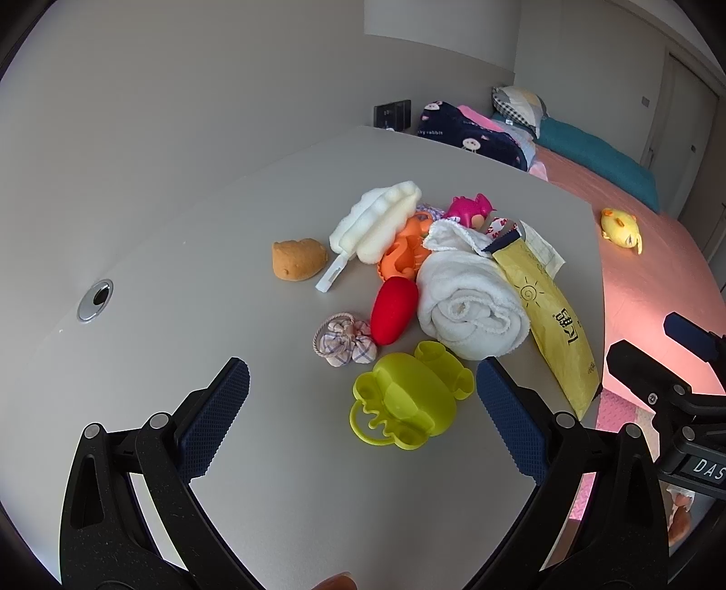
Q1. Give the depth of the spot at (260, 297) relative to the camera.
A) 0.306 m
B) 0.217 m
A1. B) 0.217 m

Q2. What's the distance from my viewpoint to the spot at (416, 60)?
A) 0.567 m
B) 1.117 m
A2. A) 0.567 m

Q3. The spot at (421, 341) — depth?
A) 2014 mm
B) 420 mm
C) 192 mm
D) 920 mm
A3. C) 192 mm

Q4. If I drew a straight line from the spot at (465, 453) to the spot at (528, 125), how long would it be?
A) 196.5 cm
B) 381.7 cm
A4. A) 196.5 cm

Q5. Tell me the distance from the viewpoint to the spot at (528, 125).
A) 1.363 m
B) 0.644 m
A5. A) 1.363 m

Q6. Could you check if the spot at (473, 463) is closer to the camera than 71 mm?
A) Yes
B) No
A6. B) No

